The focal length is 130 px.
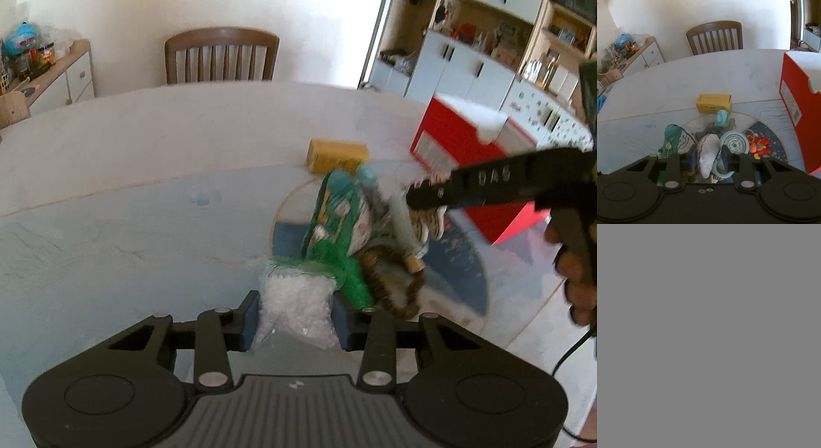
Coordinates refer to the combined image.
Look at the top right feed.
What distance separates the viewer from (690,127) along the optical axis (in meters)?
0.28

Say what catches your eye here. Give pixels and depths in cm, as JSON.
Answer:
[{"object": "white table", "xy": [678, 82], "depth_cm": 40.1}, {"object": "open red box", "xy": [813, 112], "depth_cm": 14.3}, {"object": "red toy", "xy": [760, 145], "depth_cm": 19.8}, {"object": "yellow box", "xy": [713, 103], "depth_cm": 26.2}, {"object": "wooden chair", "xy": [715, 37], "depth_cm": 98.7}, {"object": "round pale-blue fan-like disc", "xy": [735, 142], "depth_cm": 20.1}]

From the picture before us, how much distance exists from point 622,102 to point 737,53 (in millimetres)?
488

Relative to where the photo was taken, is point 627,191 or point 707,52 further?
point 707,52

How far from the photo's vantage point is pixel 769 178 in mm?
61

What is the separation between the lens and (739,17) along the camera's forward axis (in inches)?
34.07

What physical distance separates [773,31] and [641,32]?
4.100 feet

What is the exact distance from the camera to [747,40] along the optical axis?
40.38 inches

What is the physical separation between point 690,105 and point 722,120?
11.7 cm

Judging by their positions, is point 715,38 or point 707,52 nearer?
point 715,38

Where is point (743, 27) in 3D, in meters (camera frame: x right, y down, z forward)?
(0.302, -0.757, 0.934)

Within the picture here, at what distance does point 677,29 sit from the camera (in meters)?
0.96

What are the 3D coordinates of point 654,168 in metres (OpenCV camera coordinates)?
(-0.036, 0.037, 0.072)

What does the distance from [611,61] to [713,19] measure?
0.91 metres

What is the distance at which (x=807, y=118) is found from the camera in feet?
0.53

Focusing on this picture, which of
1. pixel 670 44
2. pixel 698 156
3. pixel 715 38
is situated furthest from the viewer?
pixel 670 44

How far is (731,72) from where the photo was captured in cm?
37.6

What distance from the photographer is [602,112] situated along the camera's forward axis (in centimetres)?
43.5
